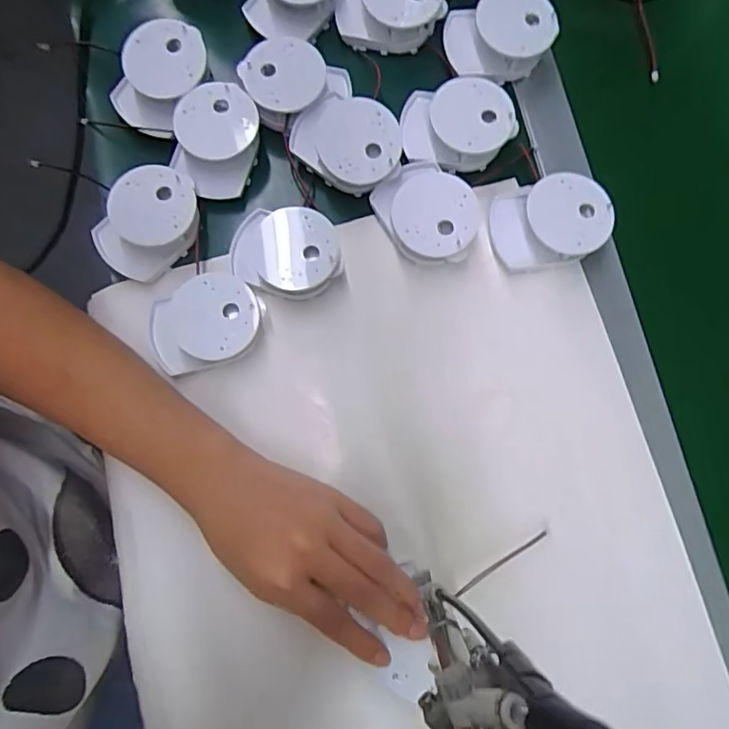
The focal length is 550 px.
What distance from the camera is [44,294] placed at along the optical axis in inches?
14.94

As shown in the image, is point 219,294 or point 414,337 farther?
point 414,337

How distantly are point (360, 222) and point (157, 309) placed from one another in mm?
172

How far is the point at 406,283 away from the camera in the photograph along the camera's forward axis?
1.428ft

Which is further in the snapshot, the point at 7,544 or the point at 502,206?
the point at 502,206

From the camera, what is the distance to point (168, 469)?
350mm

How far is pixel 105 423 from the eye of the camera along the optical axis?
1.150 feet

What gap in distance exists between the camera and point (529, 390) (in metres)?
0.416

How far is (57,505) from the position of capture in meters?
0.417

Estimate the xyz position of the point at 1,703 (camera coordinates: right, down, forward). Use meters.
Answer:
(-0.208, 0.195, 0.298)

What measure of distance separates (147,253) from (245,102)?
137mm

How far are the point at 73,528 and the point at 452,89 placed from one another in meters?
0.448

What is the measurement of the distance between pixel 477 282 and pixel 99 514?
0.356 meters

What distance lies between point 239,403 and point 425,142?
0.813 feet

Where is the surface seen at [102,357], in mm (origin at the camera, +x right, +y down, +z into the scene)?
(-175, -5, 359)

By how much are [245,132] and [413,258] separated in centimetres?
15.9

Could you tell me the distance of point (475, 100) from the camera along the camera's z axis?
0.429 meters

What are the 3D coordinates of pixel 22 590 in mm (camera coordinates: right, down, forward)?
(-228, 151, 350)

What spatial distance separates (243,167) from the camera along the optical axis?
0.424m

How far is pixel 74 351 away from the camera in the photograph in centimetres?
35.1
